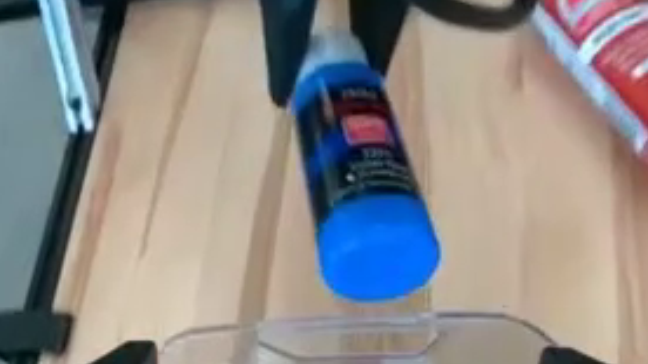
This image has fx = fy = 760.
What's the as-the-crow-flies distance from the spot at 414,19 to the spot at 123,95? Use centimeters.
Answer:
approximately 20.0 centimeters
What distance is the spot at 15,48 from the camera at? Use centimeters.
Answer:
approximately 180.5 centimeters
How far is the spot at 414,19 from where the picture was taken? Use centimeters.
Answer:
approximately 47.8 centimeters
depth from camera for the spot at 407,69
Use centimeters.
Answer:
approximately 46.3 centimeters
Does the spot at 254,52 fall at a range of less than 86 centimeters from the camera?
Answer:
yep
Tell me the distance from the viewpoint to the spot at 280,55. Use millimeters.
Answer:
approximately 261 millimeters
